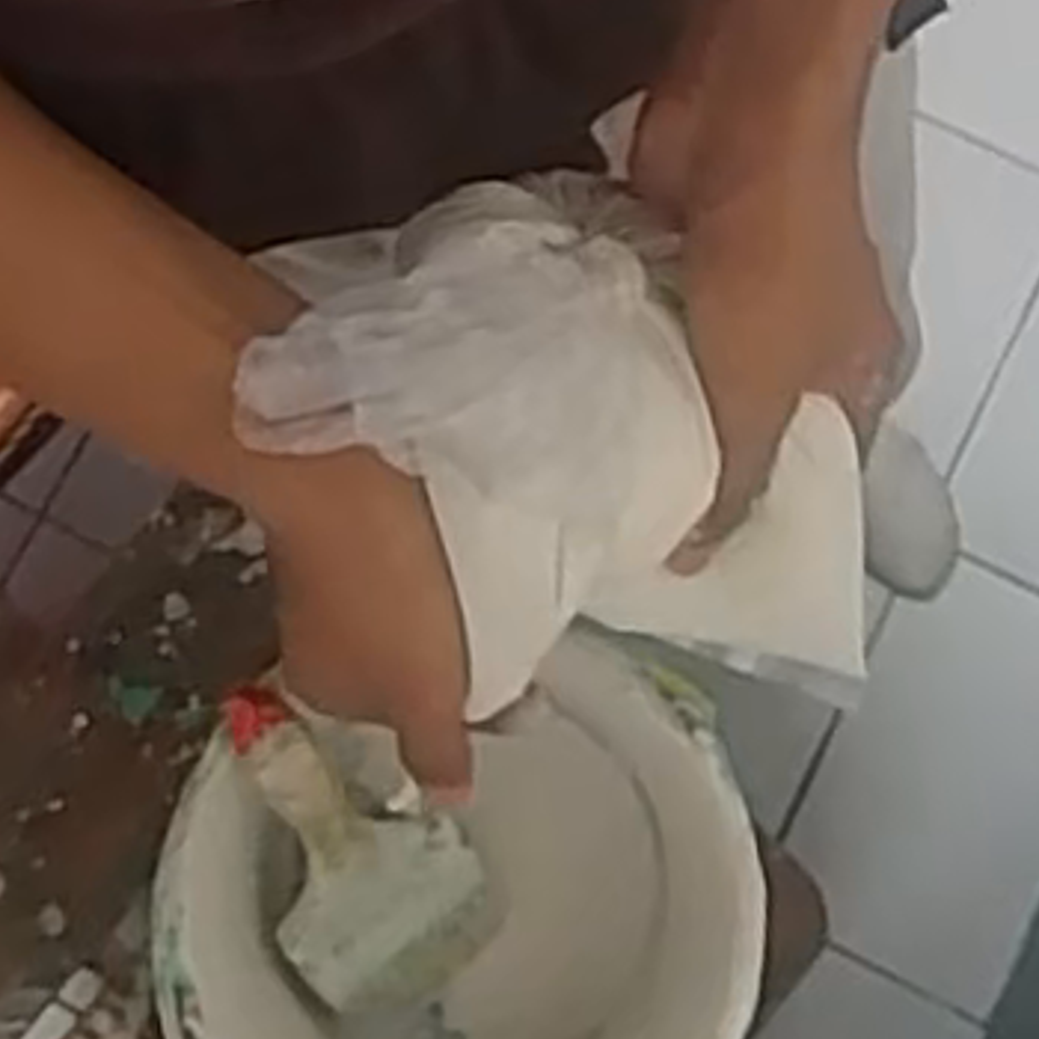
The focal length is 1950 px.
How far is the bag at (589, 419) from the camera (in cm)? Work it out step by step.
Opposite edges: (246, 439), (857, 439)
True span across the view ≈ 16.0 cm
Span in the image = 857 - 246 = 611 px
Distance from the camera = focal length · true span / span in the image = 1950 · 16.0 / 611 = 51.1 cm
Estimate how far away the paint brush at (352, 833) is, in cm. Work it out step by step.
Opposite edges: (259, 687), (345, 1018)
True span across the view ≈ 11.3 cm
Span in the image = √((345 - 259)² + (1018 - 687)²) = 342 px
Distance from the camera = focal length · true span / span in the image = 1950 · 11.3 / 342 = 64.4 cm
